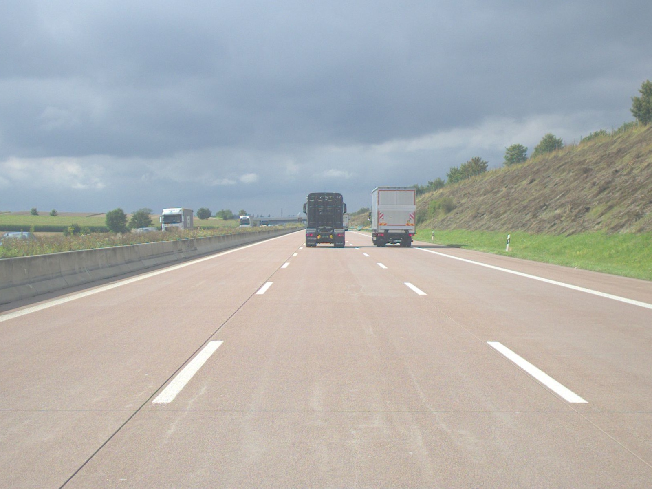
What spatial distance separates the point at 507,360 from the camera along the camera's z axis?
50.8ft

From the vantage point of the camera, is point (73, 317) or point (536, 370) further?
point (73, 317)

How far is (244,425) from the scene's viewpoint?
34.5ft

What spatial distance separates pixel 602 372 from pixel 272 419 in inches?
190

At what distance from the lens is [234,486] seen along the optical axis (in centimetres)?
808

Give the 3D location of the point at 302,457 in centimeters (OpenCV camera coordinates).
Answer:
(-15, 138, 914)

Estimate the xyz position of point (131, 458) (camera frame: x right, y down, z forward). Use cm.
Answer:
(-125, 136, 899)

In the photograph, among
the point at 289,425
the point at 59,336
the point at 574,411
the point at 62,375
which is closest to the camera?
the point at 289,425

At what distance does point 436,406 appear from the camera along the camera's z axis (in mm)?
11652

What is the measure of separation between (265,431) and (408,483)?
219 cm

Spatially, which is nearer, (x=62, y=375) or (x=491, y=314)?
(x=62, y=375)

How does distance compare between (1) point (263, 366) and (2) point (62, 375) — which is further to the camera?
(1) point (263, 366)

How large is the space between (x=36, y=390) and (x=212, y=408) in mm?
2014

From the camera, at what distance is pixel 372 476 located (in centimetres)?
846

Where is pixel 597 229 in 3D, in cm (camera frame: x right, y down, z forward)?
(1473, -82, 7565)

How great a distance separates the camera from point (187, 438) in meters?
9.96

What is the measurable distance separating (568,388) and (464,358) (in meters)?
2.89

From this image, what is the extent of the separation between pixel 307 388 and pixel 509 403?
198 cm

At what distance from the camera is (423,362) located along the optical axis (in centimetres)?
1514

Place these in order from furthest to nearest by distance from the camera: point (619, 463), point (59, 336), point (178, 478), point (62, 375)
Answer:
point (59, 336), point (62, 375), point (619, 463), point (178, 478)

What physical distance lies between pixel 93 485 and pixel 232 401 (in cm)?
380

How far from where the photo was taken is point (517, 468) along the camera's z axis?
28.8ft

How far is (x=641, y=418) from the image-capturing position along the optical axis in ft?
36.0
